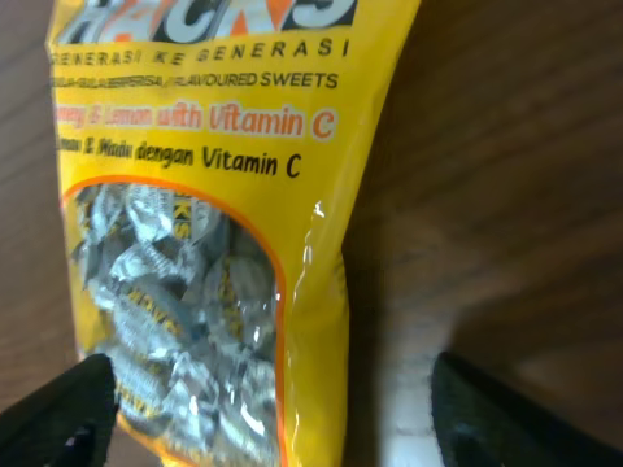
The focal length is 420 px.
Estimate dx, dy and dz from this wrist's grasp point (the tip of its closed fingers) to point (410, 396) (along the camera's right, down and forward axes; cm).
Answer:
(3.4, 0.5, 1.0)

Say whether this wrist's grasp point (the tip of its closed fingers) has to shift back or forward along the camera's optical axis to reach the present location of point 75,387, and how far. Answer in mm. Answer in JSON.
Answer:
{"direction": "back", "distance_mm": 20}

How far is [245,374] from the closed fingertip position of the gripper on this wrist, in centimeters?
0.6

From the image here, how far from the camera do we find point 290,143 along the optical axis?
0.270ft

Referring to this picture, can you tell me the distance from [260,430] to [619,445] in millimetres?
72

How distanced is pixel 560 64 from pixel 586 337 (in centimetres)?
5.3

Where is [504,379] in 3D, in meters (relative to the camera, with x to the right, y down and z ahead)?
(0.041, 0.031, 0.095)

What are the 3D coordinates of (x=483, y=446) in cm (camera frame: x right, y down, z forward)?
(2.8, 3.6, 7.3)

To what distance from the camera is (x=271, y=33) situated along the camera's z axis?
8.7 cm

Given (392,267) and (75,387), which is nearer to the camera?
(75,387)

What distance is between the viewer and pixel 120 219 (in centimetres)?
10.6

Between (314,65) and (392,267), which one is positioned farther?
(392,267)

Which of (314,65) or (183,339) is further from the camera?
(183,339)

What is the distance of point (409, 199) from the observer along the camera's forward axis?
100 millimetres

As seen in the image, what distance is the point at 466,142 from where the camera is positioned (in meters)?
0.093

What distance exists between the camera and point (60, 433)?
2.72 inches

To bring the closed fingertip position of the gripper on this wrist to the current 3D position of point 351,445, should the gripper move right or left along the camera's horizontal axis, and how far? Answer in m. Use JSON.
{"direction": "right", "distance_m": 0.021}

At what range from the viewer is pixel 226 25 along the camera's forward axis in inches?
3.64

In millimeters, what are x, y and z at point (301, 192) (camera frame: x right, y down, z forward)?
(-2, -8, 82)

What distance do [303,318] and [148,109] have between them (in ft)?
0.197

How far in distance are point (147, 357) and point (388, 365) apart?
6.4 cm

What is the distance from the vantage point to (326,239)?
3.29 inches

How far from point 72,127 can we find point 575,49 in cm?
11.6

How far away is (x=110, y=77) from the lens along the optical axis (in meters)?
0.102
